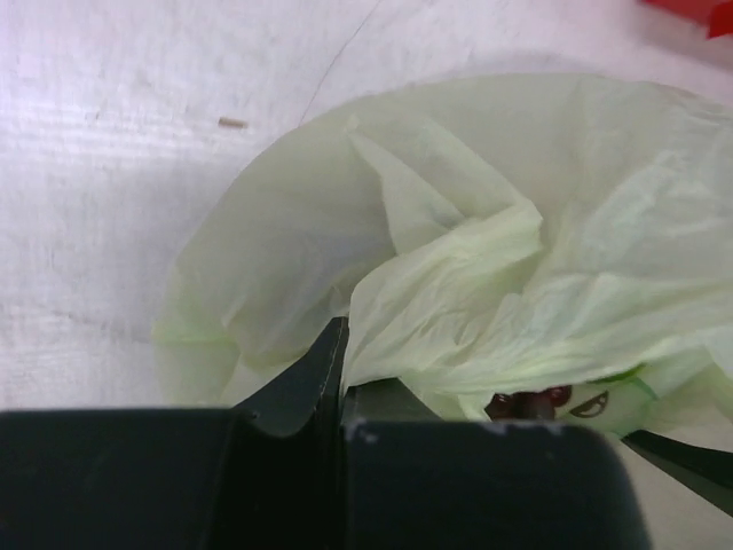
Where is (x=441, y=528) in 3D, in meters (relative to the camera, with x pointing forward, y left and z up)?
(0.028, -0.005, -0.016)

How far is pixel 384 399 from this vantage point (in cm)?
8.3

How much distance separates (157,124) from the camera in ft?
0.617

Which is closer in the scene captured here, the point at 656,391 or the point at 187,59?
the point at 187,59

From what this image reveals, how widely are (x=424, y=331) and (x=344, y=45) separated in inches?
6.24

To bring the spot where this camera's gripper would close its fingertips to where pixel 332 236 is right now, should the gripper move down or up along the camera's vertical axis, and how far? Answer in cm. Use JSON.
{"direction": "up", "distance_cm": 3.7}

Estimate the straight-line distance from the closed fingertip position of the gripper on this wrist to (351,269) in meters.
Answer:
0.064

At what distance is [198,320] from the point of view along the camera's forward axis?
205 millimetres

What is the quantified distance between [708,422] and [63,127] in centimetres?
31.3

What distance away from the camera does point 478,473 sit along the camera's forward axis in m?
0.030

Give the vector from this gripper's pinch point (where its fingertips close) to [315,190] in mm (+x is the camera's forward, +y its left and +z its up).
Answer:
(55, 17, 58)

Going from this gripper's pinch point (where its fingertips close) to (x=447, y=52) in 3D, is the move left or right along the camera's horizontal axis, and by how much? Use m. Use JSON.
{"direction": "right", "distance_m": 0.048}

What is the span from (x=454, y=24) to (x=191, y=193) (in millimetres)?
157

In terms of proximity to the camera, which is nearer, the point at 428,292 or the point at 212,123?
the point at 428,292

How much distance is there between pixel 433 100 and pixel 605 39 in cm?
12.8

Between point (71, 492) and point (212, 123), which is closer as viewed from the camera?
point (71, 492)

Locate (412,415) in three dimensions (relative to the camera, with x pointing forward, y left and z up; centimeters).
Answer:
(7.4, -0.8, -2.2)

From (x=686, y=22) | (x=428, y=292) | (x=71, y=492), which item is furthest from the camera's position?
(x=686, y=22)

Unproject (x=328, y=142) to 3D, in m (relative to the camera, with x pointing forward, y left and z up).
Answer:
(0.202, 0.016, 0.062)

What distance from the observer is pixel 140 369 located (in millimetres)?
205

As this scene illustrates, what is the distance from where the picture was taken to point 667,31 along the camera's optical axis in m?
0.284

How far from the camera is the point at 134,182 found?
0.189m

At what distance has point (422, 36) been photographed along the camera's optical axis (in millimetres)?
224

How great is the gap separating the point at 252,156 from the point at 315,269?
0.194ft

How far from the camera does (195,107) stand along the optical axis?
19.2 centimetres

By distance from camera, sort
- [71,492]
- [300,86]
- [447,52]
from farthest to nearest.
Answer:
[447,52] > [300,86] > [71,492]

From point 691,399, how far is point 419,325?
0.187 metres
